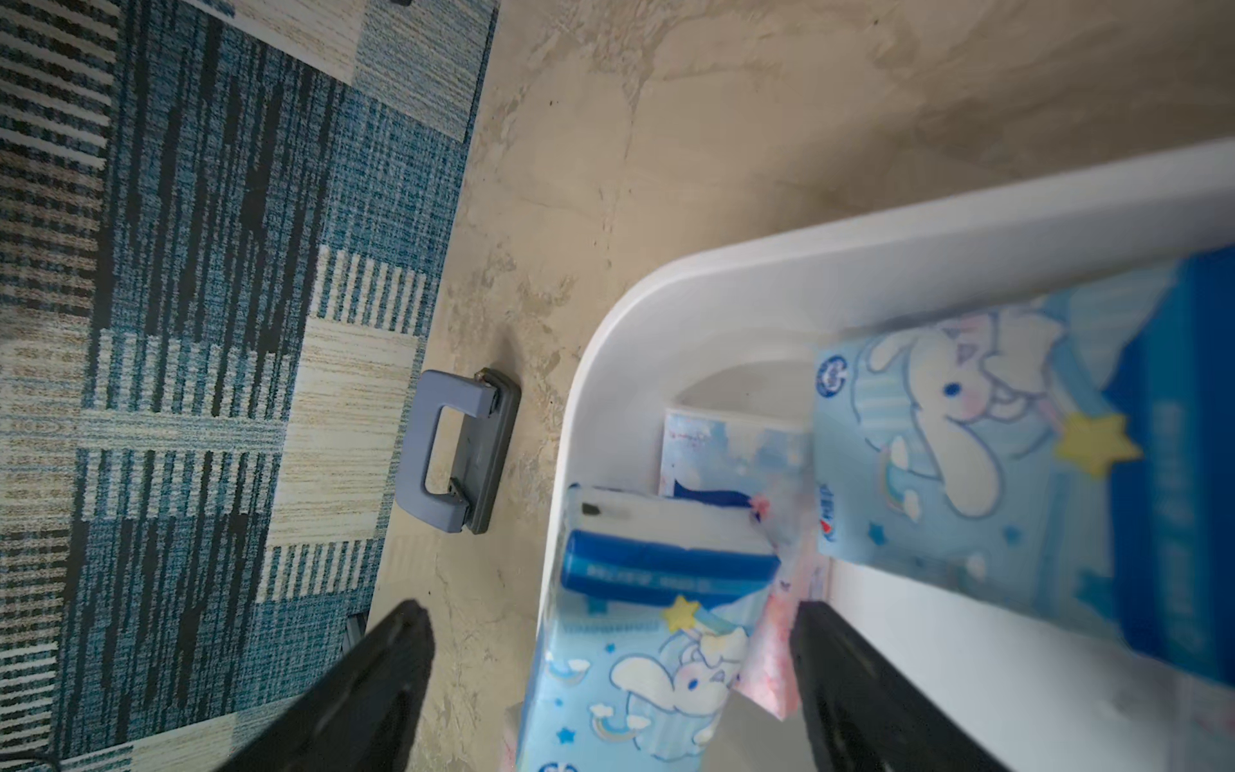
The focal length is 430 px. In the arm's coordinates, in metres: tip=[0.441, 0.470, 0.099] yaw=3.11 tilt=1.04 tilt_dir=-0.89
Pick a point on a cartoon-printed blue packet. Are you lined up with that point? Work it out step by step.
Cartoon-printed blue packet: pixel (648, 642)
Going straight down, the gripper lands at: (633, 623)
Error right in the image ≈ -0.002 m
Error up in the image ≈ -0.005 m
Image right, in the arm's axes = (cos(yaw), sin(yaw)) = (cos(3.11), sin(3.11)) = (-1.000, 0.032)
Image up, in the arm's axes = (-sin(yaw), cos(yaw)) = (-0.032, -1.000)
Move = error right * image right + error up * image up = -0.002 * (-1.000, 0.032) + (-0.005) * (-0.032, -1.000) = (0.002, 0.005) m
New position = tip + move = (0.441, 0.470) + (0.002, 0.005) = (0.443, 0.475) m
Distance to move = sqrt(0.002^2 + 0.005^2) = 0.005 m
Lined up (within 0.02 m)? 0.005 < 0.02, so yes
